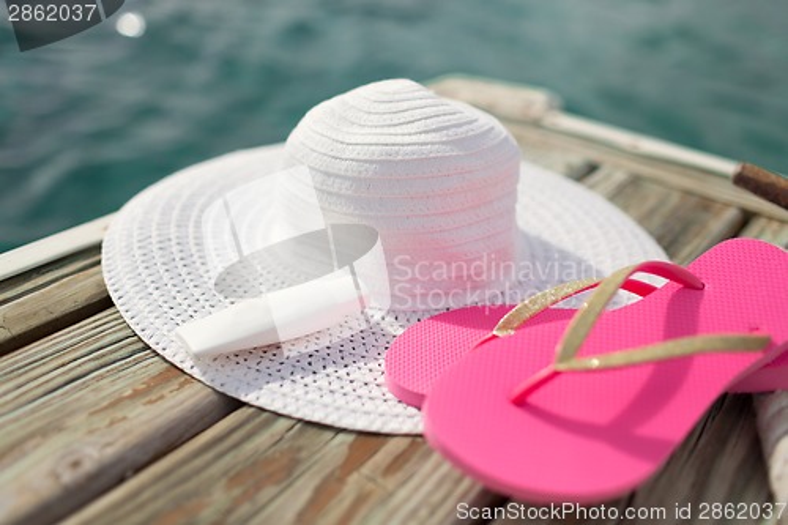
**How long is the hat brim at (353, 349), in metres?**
around 0.388 m

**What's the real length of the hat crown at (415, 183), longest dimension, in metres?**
around 0.167 m

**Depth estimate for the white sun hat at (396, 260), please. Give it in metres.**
around 0.729 m

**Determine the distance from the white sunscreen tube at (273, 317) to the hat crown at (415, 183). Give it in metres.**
around 0.131 m

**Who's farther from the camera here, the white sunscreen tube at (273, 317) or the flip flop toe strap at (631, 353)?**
the white sunscreen tube

